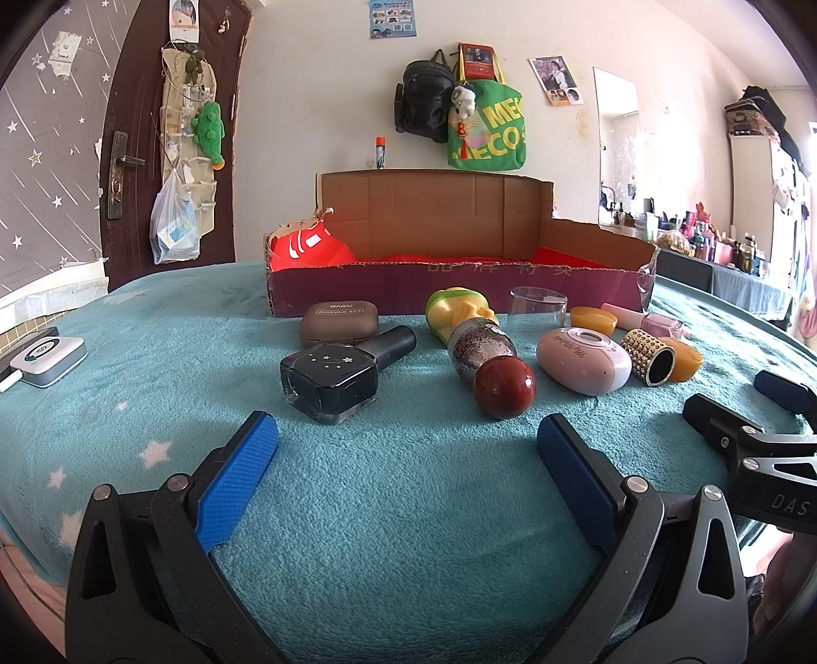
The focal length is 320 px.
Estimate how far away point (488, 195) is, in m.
0.451
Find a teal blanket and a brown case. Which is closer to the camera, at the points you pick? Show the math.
Teal blanket: pixel (415, 531), depth ≈ 7.3 cm
Brown case: pixel (350, 321), depth ≈ 18.1 cm
Comparison: 7.3 < 18.1
Answer: teal blanket
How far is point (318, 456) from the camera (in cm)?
9.9
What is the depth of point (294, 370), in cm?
12.1
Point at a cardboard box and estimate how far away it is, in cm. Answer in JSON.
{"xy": [429, 213], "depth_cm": 45.6}
